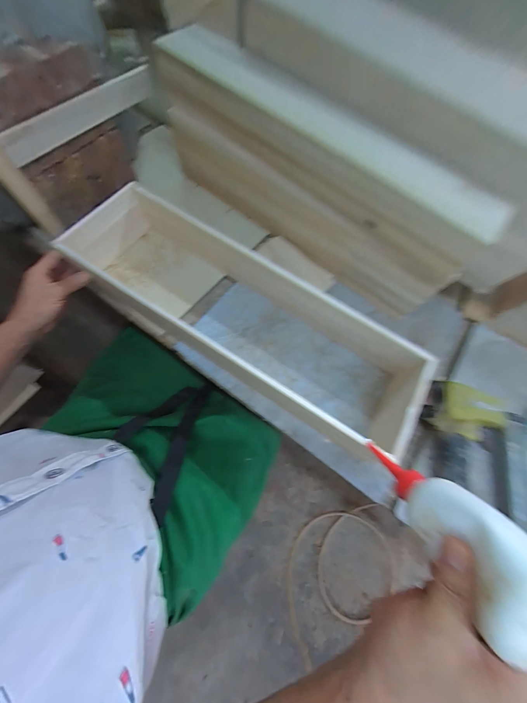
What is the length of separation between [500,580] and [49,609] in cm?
26.2

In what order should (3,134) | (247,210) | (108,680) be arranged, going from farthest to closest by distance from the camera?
(247,210), (3,134), (108,680)

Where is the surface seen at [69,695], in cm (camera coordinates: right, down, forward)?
(-10.1, 17.9, 12.8)

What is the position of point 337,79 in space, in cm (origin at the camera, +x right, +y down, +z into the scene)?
(12.8, -47.2, 42.8)

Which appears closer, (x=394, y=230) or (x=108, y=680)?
(x=108, y=680)

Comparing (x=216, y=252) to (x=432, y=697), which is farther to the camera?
(x=216, y=252)

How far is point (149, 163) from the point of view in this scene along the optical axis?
0.600 m

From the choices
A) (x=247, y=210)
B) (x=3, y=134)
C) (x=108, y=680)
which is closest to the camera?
(x=108, y=680)

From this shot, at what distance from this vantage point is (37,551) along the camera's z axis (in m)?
0.158

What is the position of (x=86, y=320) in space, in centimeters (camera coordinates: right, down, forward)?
(-81.5, -14.2, 113.2)

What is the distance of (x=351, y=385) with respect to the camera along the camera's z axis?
1.383 feet

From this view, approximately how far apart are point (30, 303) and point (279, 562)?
1.034 m

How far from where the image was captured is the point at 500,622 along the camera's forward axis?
136 mm

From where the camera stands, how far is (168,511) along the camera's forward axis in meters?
0.331

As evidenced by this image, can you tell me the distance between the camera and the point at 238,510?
0.382 m

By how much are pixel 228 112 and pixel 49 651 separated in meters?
0.597

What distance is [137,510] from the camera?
0.752 feet

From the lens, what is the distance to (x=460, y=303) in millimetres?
504

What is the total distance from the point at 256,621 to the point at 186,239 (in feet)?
3.809

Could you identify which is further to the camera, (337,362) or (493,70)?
(493,70)

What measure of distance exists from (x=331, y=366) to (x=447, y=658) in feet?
1.061

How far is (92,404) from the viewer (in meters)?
0.412

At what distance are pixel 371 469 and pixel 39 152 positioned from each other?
2.291 ft
